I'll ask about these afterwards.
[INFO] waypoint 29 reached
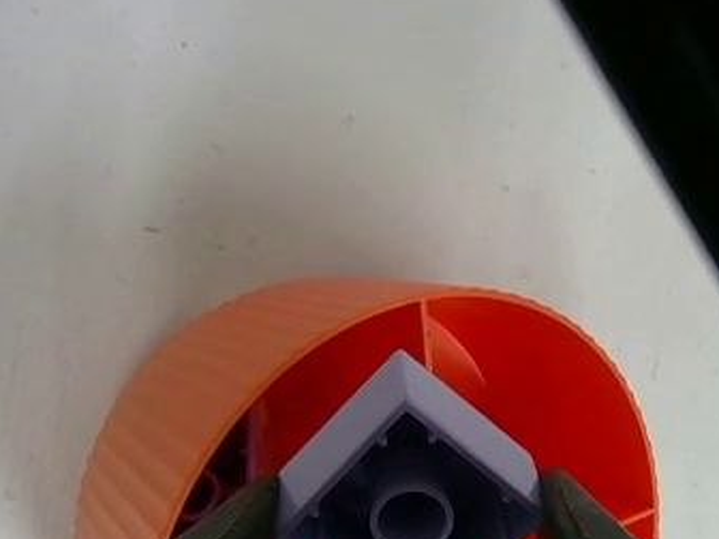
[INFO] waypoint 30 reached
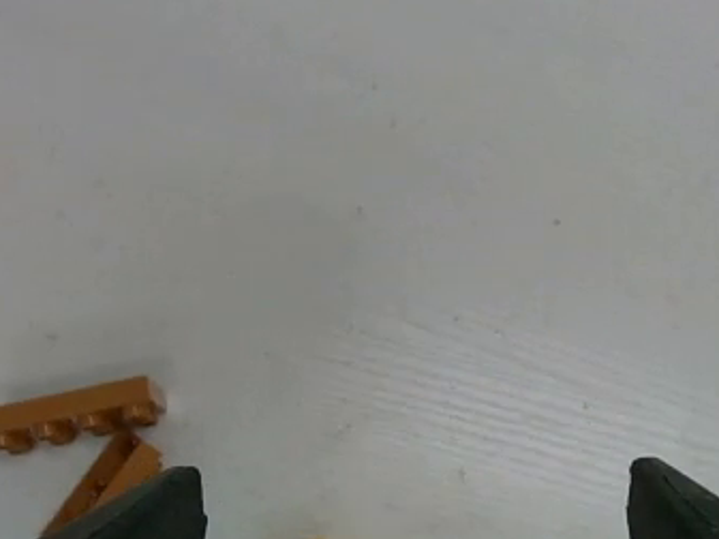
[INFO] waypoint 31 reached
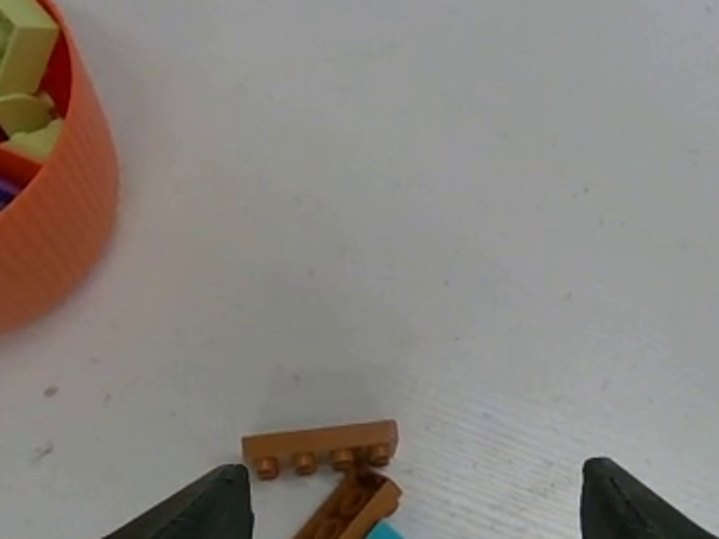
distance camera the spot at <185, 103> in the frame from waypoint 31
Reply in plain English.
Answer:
I'd estimate 17.4 in.
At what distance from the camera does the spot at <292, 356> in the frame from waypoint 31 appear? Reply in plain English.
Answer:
Looks like 15.3 in.
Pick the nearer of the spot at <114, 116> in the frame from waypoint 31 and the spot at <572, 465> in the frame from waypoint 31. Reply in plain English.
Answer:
The spot at <572, 465> in the frame from waypoint 31 is nearer.
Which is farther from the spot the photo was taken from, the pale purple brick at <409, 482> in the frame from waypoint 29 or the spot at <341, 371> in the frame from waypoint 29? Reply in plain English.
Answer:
Probably the spot at <341, 371> in the frame from waypoint 29.
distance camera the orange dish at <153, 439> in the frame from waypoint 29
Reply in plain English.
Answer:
That's 7.5 in.
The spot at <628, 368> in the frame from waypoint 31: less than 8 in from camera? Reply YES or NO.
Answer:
NO
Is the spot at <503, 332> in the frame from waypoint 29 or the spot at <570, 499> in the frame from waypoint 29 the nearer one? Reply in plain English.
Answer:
The spot at <570, 499> in the frame from waypoint 29, by the look of it.
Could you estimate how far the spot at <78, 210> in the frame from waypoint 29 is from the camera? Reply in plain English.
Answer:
The depth is 9.6 in.
